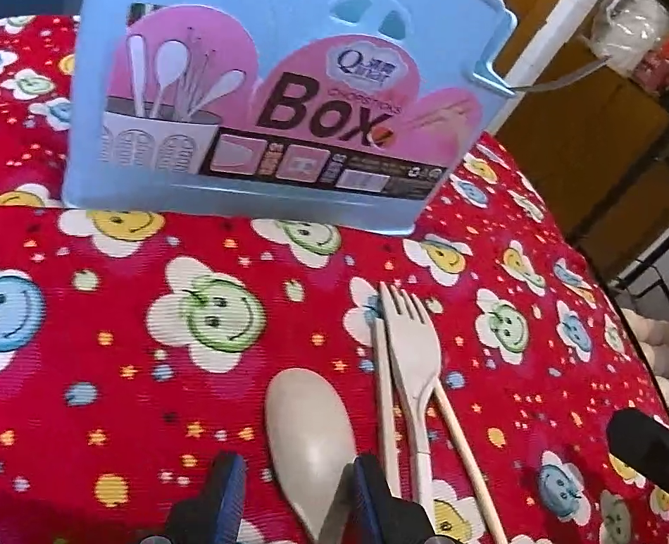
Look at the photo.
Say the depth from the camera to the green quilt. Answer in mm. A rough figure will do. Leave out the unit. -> Not in frame.
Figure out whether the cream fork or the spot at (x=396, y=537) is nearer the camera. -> spot at (x=396, y=537)
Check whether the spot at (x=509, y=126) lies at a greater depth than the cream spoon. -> Yep.
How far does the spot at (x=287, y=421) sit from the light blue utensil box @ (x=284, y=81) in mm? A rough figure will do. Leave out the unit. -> 114
